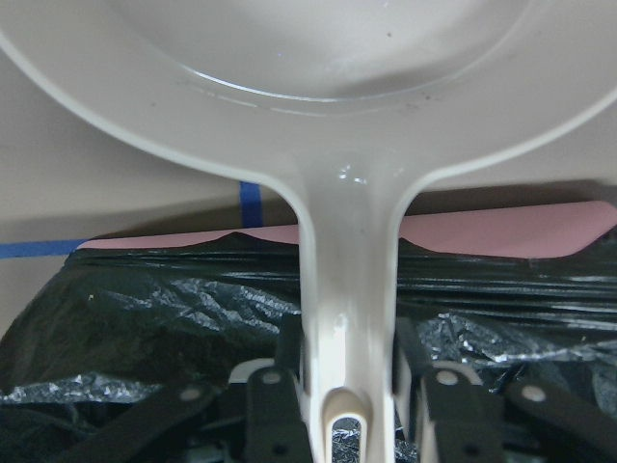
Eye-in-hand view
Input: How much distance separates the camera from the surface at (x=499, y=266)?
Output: 19.9 cm
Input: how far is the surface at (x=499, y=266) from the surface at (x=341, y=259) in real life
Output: 9.3 cm
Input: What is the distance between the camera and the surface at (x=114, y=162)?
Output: 21.4 cm
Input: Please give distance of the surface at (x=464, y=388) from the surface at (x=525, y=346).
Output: 8.1 cm
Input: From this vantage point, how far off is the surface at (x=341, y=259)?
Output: 14.1 cm
